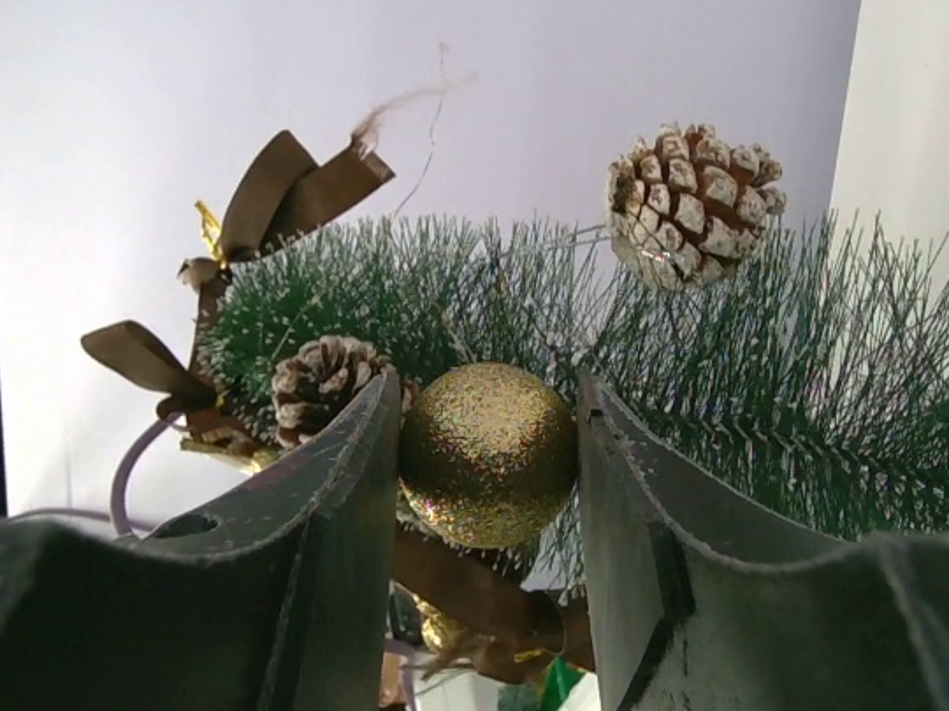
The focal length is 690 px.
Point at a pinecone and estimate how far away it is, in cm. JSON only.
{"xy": [691, 201], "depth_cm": 16.2}
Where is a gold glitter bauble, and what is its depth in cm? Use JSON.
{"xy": [487, 438], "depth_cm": 12.7}
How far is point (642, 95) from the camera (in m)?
0.683
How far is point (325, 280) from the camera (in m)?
0.235
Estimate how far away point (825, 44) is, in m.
0.651
